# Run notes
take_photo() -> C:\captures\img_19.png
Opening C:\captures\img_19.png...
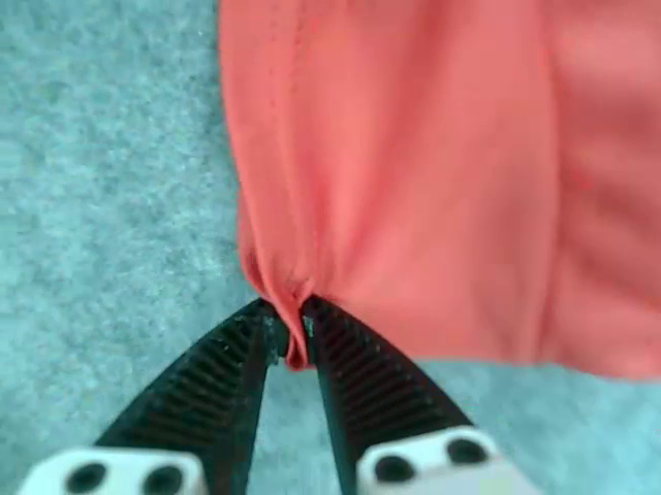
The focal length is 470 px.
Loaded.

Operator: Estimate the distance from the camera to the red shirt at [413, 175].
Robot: It's about 120mm away.
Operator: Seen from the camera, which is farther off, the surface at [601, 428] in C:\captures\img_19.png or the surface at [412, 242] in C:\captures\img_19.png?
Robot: The surface at [601, 428] in C:\captures\img_19.png is the more distant one.
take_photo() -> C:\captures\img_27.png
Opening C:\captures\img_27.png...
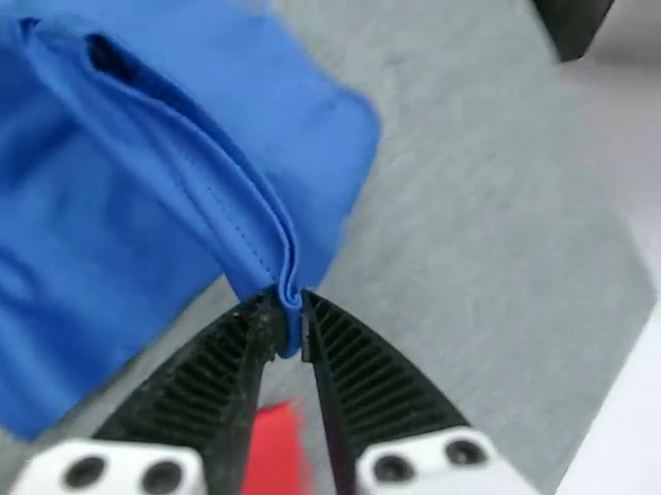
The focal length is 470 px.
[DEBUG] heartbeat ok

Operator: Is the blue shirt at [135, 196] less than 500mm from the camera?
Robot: Yes.
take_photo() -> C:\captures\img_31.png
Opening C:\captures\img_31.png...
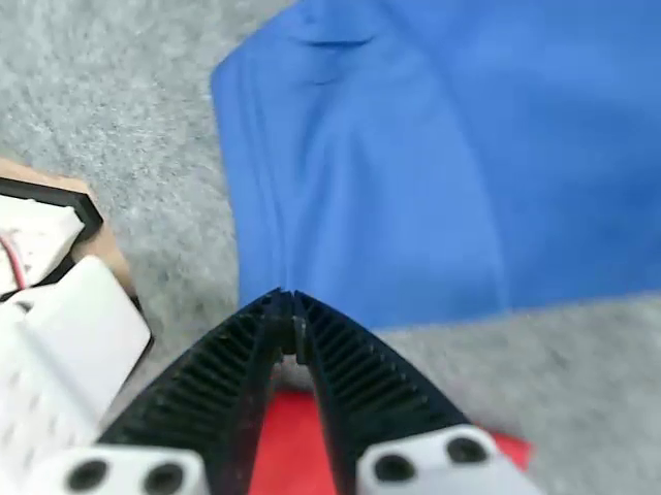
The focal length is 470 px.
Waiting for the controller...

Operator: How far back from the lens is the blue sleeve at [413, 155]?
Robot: 173mm.
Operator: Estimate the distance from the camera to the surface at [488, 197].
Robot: The camera is 178mm from the surface at [488, 197].
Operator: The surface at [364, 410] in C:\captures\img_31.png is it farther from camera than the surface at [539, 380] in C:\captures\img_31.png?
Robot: No.
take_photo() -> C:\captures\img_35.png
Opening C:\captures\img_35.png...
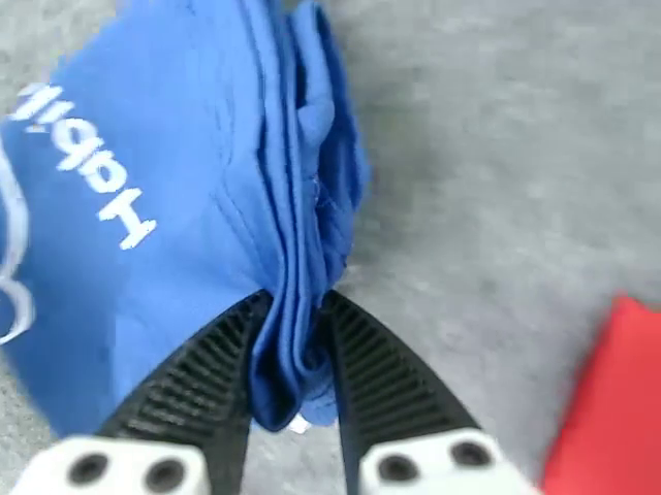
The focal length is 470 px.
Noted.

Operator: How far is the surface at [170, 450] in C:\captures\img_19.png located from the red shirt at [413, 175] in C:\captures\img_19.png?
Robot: Approximately 82mm.
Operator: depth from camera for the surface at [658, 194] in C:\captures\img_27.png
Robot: Looks like 603mm.
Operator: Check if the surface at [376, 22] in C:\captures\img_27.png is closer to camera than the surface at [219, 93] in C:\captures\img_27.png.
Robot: No.
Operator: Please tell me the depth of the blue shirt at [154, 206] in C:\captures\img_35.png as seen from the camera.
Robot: Approximately 182mm.
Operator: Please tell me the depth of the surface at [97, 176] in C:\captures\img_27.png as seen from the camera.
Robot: The depth is 217mm.
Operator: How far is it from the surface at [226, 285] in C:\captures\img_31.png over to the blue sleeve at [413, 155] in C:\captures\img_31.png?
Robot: The distance is about 95mm.
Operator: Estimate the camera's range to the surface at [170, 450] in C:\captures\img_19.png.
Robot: I'd say 78mm.
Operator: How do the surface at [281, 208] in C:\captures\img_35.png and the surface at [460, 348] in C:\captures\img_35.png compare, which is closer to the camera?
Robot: It looks like the surface at [281, 208] in C:\captures\img_35.png is nearer.
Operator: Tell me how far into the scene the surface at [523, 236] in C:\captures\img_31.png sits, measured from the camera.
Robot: About 185mm from the camera.
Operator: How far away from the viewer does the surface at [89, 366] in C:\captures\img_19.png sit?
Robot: Depth: 142mm.
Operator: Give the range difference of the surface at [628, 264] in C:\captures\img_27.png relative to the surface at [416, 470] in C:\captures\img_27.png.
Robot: Looks like 402mm.
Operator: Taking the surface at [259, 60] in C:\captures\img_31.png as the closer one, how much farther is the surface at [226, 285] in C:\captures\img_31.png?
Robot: Something like 42mm.
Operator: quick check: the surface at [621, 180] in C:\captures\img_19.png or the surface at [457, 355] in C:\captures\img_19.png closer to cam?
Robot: Looks like the surface at [621, 180] in C:\captures\img_19.png.
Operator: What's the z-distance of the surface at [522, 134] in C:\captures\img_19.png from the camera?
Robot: Roughly 117mm from the viewpoint.
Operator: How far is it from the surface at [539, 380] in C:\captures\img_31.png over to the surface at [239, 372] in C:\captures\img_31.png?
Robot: approx 171mm
